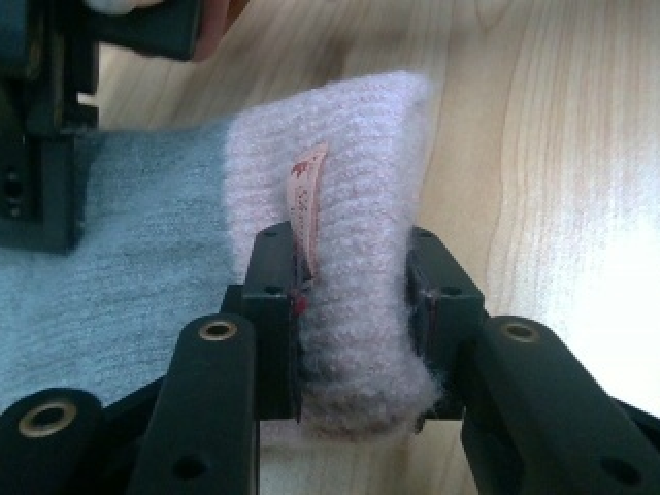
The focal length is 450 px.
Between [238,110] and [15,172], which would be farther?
[238,110]

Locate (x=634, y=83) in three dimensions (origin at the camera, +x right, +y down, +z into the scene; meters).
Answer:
(0.090, -0.049, 0.138)

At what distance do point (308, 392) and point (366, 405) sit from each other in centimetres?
1.1

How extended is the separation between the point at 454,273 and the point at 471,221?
0.05m

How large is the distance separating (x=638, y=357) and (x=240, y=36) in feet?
0.59

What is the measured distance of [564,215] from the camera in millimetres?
124

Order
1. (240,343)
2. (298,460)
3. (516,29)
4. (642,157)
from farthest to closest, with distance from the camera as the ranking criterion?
(516,29) → (642,157) → (298,460) → (240,343)

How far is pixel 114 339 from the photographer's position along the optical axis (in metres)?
0.11

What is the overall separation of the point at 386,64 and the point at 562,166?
70 millimetres

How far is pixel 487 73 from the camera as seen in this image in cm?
15.2

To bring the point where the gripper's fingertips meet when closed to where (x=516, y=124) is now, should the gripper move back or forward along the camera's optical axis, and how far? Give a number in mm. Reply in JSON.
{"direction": "forward", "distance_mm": 27}

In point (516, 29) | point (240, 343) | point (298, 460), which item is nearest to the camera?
point (240, 343)

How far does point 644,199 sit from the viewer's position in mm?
122

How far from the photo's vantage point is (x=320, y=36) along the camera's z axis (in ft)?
0.59

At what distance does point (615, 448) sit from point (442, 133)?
11.2 cm

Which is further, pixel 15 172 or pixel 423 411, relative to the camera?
pixel 15 172

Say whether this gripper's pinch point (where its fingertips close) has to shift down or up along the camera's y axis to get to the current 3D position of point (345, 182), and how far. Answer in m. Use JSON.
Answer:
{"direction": "up", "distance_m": 0.022}

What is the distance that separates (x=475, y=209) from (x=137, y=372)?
0.10 meters

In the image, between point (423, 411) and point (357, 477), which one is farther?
point (357, 477)

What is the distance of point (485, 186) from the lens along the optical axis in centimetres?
13.3

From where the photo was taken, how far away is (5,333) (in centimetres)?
12.3

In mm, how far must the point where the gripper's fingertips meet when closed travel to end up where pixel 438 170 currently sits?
50

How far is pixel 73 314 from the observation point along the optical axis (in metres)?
0.12

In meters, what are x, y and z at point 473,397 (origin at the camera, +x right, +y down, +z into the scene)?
(0.023, 0.024, 0.073)

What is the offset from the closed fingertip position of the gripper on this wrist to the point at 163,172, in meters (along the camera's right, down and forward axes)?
(-0.054, -0.031, 0.023)

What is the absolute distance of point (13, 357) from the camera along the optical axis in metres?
0.12

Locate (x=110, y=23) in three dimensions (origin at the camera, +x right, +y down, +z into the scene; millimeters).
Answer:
(-52, -53, 102)
